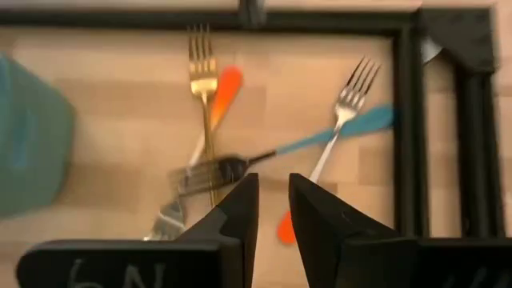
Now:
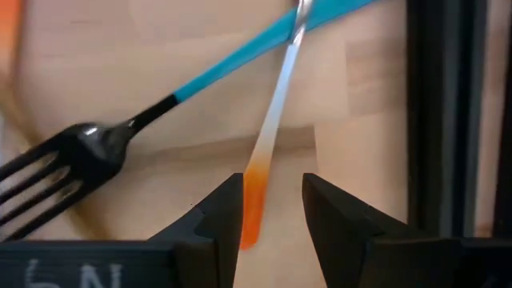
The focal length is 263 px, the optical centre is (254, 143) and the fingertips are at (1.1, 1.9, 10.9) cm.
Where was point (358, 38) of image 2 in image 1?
[366, 146]
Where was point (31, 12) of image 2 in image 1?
[231, 107]
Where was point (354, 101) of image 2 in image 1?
[361, 177]
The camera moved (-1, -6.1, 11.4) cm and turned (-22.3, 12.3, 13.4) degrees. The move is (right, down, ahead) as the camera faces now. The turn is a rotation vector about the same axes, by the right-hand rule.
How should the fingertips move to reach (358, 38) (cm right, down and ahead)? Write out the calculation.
Match in image 1: (366, 146)
Lens distortion: small
Corrected for the turn = (366, 146) rotated by (22.3, -12.3, -13.4) degrees = (296, 22)
Shift in x = 296 - 358 = -62 px
Pixels from centre = 296 - 254 = 42 px
Depth = (focal length * move right - pixels from centre * move ahead) / shift = (263 * (-1) - 42 * 11.4) / (-62) = (-263 - 478.8) / (-62) = -741.8 / (-62) = 12.0 cm
Right of the camera = (x - centre x) * depth / focal length = (358 - 254) * 12.0 / 263 = 4.7 cm
Down from the camera = (y - centre y) * depth / focal length = (38 - 143) * 12.0 / 263 = -4.8 cm
From the fingertips = (right, down, depth) - fingertips = (4.7, -4.8, 12.0) - (1.1, 1.9, 10.9) = (3.6, -6.7, 1.1) cm
Between the fingers? no
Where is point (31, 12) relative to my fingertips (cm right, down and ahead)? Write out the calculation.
Match in image 1: (231, 107)
Lens distortion: small
Corrected for the turn = (231, 107) rotated by (22.3, -12.3, -13.4) degrees = (141, 2)
Shift in x = 141 - 31 = 110 px
Pixels from centre = 141 - 254 = -113 px
Depth = (focal length * move right - pixels from centre * move ahead) / shift = (263 * (-1) - (-113) * 11.4) / 110 = (-263 - (-1288.2)) / 110 = 1025.2 / 110 = 9.3 cm
Right of the camera: about -8.0 cm
Down from the camera: about -4.8 cm
From the fingertips = (right, down, depth) - fingertips = (-8.0, -4.8, 9.3) - (1.1, 1.9, 10.9) = (-9.1, -6.7, -1.6) cm
Between the fingers? no
